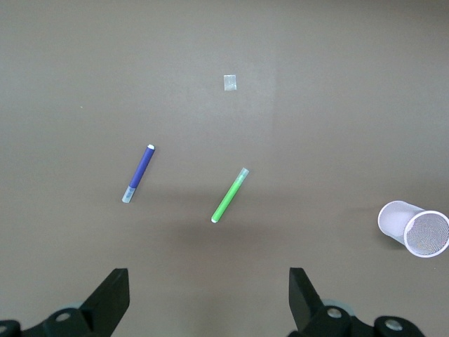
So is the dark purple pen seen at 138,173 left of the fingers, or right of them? Left for the dark purple pen seen at 138,173.
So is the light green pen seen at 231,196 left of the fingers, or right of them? Right for the light green pen seen at 231,196.
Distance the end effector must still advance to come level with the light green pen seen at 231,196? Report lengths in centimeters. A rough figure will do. 40 cm along the approach axis.
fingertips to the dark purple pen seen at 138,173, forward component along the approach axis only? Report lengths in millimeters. 399 mm or so.
